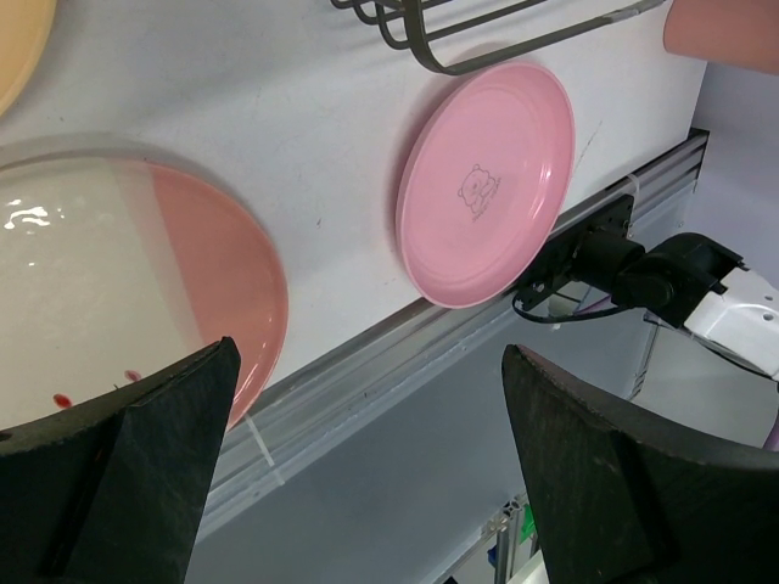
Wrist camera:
Suppose you stand behind the camera facing the same way. Which shoulder, right or left, is the cream-and-pink plate at pixel 134,264 farther from?
=> right
Would the cream-and-pink plate at pixel 134,264 sit on the left once the photo is rotated through 180 degrees?
=> no
